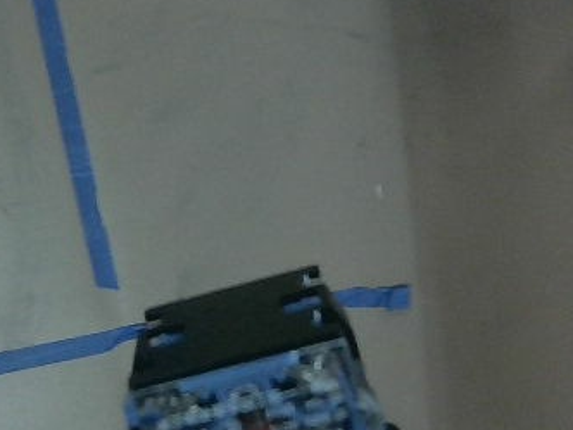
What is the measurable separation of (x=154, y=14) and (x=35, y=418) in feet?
0.619

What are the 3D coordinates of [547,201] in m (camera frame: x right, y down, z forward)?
(0.120, -0.007, 0.386)

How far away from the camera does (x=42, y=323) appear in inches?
13.83

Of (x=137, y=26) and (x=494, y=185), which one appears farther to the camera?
(x=494, y=185)

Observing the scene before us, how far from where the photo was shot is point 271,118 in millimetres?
354

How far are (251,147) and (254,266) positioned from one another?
0.054m

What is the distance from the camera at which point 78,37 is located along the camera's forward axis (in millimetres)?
332

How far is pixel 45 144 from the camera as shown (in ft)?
1.107

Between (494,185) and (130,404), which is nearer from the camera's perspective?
(130,404)

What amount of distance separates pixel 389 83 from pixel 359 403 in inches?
10.21

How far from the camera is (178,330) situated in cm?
13.2

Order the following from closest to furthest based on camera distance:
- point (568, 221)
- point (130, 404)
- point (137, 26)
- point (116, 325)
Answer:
point (130, 404) < point (137, 26) < point (116, 325) < point (568, 221)

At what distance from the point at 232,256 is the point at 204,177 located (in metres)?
0.038

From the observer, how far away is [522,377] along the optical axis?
40.0cm

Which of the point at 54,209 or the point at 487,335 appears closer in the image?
the point at 54,209

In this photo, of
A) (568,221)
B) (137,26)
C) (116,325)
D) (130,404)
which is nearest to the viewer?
(130,404)

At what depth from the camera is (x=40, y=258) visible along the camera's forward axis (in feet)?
1.135

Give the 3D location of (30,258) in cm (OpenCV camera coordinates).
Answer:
(-11.2, 1.9, 34.5)

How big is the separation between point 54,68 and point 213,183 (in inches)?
3.35

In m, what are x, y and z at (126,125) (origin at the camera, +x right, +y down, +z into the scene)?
(-0.069, -0.039, 0.343)

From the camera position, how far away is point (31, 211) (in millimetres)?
341

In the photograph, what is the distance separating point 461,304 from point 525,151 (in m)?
0.077

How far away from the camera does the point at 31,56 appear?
1.081 ft
